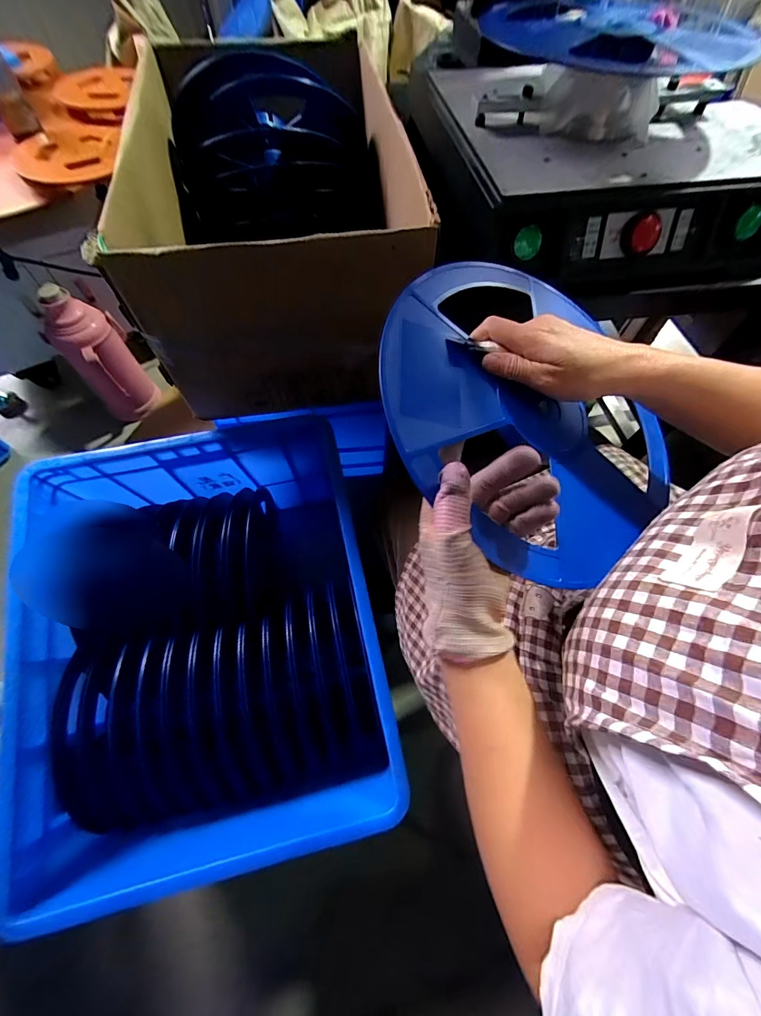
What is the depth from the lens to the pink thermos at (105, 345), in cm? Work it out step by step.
Opposite edges: (41, 285), (150, 411)
Physical size across the view ≈ 47.9 cm
Apparent size = √((150 − 41)² + (411 − 285)²) = 167 px
Focal length ≈ 380 px
Depth = focal length × physical size ÷ apparent size = 380 × 47.9 ÷ 167 = 109.0 cm
